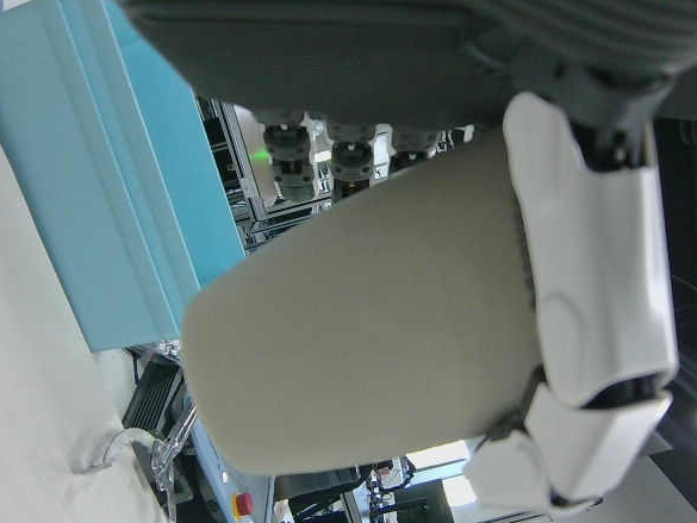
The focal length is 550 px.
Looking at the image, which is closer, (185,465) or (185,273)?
(185,273)

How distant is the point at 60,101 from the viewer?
46.3 centimetres

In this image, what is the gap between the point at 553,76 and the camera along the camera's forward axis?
71 mm

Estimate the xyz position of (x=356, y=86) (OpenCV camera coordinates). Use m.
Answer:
(0.001, -0.028, 0.089)

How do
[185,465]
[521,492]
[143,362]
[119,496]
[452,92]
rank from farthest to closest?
[143,362], [185,465], [119,496], [521,492], [452,92]

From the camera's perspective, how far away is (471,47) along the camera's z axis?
0.255ft

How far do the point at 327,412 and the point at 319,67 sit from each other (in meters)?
0.065

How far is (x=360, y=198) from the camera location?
11.2cm

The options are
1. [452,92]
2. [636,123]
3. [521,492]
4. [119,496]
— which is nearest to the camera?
[636,123]

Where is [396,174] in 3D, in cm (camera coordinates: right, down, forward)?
(1.0, -1.8, 11.4)

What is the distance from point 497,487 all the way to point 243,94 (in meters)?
0.096

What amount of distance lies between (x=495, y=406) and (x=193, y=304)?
0.221 feet

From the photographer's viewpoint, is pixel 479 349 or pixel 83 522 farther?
pixel 83 522

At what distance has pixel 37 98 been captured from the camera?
0.463m

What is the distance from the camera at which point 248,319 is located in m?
0.113

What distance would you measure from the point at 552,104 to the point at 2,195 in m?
0.489

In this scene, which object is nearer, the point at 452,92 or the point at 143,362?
the point at 452,92

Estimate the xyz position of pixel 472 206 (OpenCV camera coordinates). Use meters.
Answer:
(0.023, -0.010, 0.100)

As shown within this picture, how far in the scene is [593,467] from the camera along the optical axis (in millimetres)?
98

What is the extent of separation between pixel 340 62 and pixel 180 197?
2.158ft

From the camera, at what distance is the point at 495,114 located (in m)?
0.095

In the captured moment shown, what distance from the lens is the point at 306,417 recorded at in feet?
0.370

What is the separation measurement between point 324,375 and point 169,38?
6.5 centimetres
